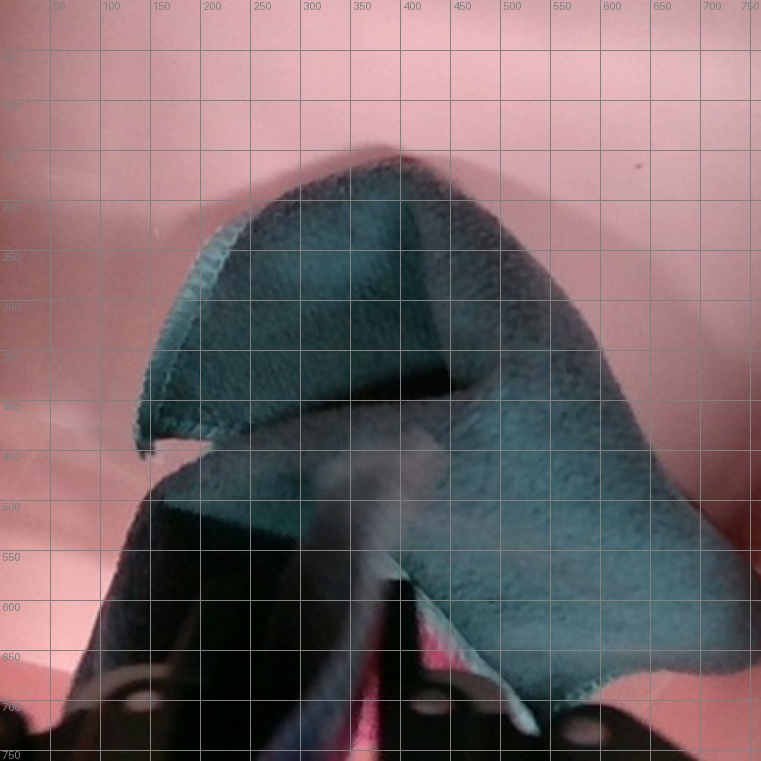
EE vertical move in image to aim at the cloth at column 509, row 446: Up
